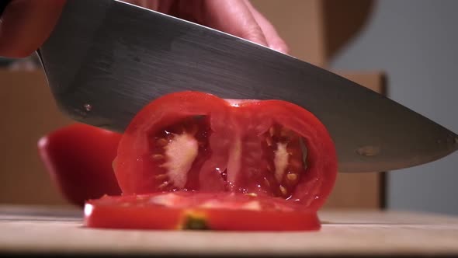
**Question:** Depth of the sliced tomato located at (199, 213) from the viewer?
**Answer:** Close to 0.281 m.

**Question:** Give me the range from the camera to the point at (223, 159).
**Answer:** Looks like 0.329 m.

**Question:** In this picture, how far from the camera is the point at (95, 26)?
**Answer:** 0.361 m.

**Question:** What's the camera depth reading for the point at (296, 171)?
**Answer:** I'd estimate 0.328 m.

